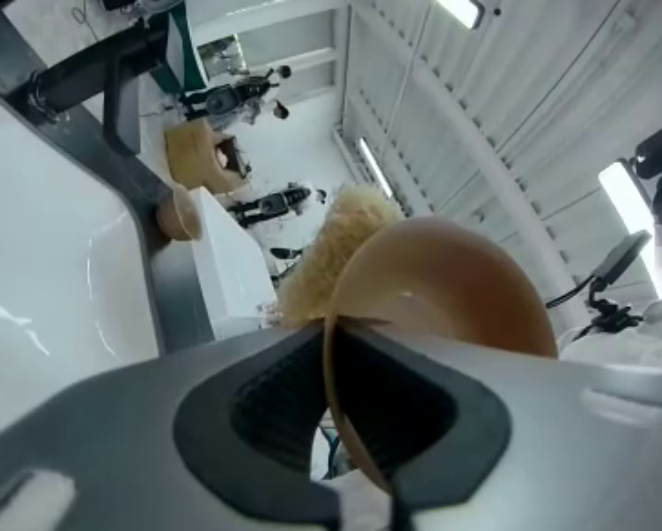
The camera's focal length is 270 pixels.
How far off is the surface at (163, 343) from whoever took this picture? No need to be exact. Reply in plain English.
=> Roughly 0.4 m from the viewpoint.
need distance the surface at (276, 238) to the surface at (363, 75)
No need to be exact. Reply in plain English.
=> Approximately 2.9 m.
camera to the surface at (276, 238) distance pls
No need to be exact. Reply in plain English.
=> About 4.3 m from the camera.
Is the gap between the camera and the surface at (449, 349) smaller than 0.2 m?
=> yes
